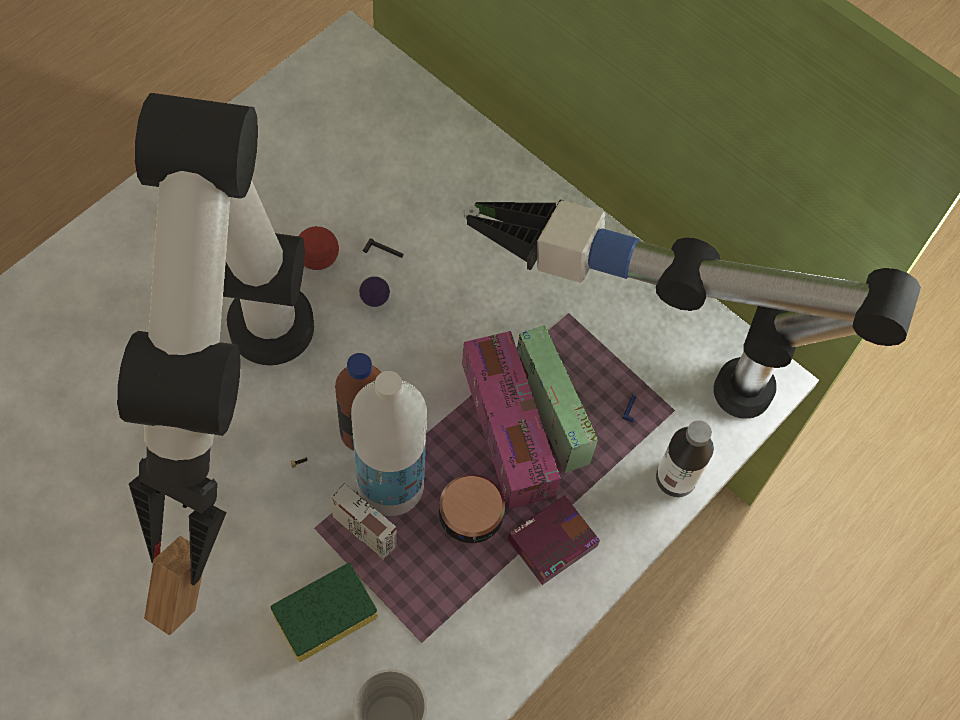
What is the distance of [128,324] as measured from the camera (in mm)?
1842

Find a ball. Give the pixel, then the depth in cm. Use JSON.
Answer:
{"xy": [374, 291], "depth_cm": 184.0}

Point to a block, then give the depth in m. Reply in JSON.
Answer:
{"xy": [171, 588], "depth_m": 1.431}

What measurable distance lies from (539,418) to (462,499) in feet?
0.48

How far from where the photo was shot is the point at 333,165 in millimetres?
1978

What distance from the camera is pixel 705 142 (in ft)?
5.86

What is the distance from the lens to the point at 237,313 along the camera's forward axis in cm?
181.9

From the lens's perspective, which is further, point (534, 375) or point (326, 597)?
point (534, 375)

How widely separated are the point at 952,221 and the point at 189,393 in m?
1.95

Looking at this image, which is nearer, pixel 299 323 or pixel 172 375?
pixel 172 375

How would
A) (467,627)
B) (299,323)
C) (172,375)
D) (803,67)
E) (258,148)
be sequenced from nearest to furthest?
(172,375), (803,67), (467,627), (299,323), (258,148)

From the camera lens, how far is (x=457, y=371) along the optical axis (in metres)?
1.84

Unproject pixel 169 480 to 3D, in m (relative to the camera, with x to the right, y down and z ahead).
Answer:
(-0.311, 0.121, 1.332)

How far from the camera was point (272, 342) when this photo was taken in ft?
5.91

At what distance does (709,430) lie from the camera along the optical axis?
164.4 centimetres

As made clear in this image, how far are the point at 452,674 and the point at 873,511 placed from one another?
3.573 feet

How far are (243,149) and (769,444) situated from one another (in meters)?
1.23

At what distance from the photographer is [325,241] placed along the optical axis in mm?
1855

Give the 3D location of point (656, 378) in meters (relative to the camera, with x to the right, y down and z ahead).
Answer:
(0.245, 0.026, 1.848)
